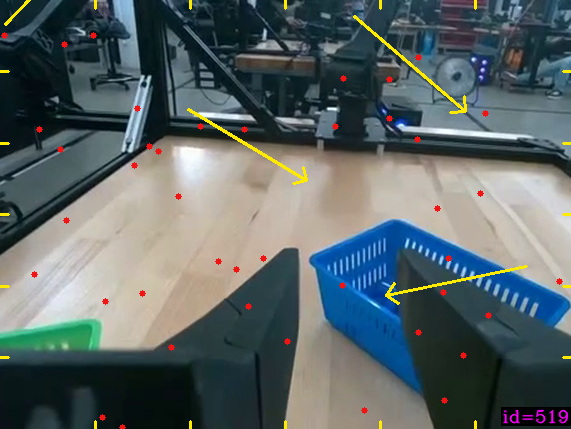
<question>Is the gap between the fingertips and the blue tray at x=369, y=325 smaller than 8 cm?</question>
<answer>no</answer>
